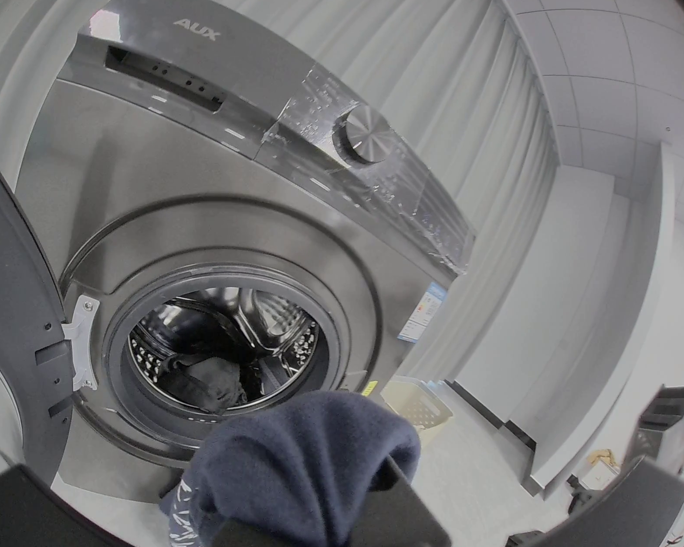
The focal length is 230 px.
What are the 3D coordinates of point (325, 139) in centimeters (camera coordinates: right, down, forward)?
(-1.3, -12.3, 19.0)

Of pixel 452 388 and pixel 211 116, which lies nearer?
pixel 211 116

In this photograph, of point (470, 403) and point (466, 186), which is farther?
point (470, 403)

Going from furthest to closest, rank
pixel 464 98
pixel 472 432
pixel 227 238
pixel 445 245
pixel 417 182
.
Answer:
pixel 472 432 > pixel 464 98 > pixel 445 245 > pixel 417 182 > pixel 227 238

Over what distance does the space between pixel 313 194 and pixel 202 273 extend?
129 millimetres

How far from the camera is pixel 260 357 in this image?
57.1 cm

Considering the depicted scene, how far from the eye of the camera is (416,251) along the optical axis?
1.010 feet

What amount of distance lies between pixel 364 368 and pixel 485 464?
1.564m

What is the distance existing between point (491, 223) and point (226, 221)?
5.556ft

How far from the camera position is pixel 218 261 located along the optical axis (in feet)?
0.657

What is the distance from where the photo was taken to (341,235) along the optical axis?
24.5 cm

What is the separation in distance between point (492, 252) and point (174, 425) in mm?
1953

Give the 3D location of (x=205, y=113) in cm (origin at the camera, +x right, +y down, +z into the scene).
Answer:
(-10.6, -13.2, 14.1)

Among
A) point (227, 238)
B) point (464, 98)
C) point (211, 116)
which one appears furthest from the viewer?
point (464, 98)

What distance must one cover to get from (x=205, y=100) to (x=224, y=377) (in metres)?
0.412

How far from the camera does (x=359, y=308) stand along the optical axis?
1.007 feet

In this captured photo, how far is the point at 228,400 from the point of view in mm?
320

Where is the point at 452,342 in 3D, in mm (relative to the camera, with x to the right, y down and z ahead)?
(944, 576, 1775)

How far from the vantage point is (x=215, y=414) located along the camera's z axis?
0.321 m

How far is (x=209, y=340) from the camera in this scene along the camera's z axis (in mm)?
508

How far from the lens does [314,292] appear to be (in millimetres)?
264

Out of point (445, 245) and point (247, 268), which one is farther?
point (445, 245)

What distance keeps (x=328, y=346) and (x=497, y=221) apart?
1.677m
